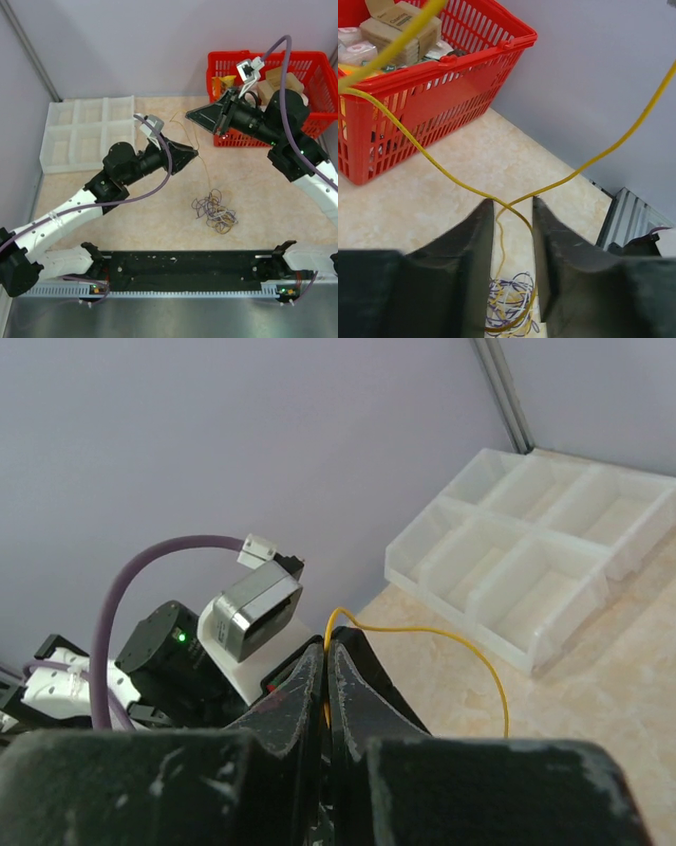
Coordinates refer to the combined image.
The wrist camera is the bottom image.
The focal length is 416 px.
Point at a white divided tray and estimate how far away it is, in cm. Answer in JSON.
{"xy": [444, 592], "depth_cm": 74.5}
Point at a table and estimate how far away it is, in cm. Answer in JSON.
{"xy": [618, 698], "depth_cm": 49.5}
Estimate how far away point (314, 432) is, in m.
0.715
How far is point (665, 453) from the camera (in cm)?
63.3
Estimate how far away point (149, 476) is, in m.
0.646
